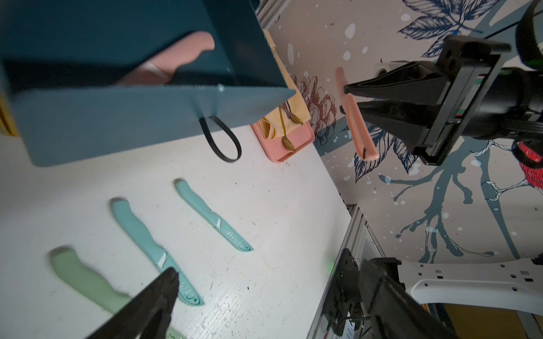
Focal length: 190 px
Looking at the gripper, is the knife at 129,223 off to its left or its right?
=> left
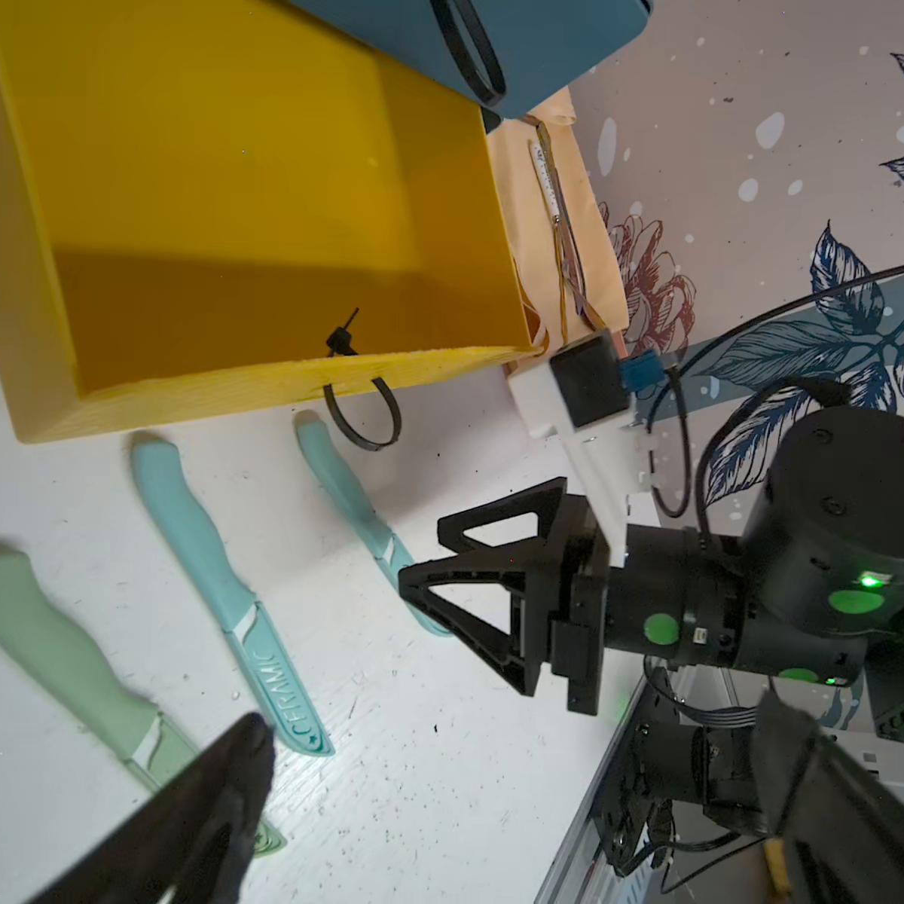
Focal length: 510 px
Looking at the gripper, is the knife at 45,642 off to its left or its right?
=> left
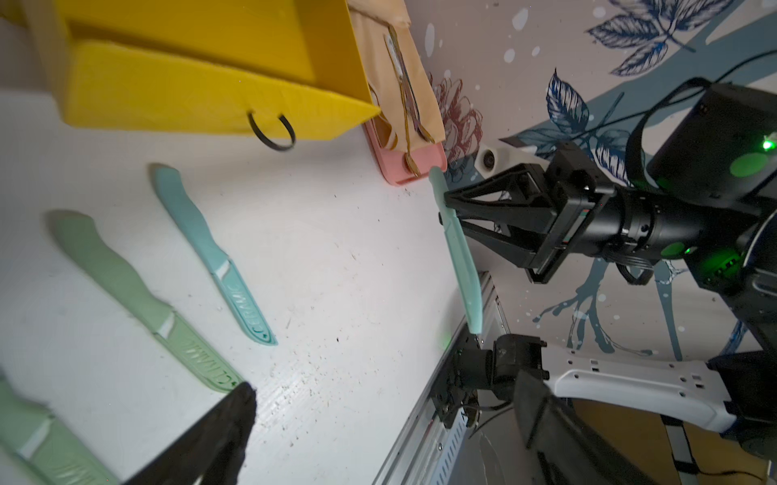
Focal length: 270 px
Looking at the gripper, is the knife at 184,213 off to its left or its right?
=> left
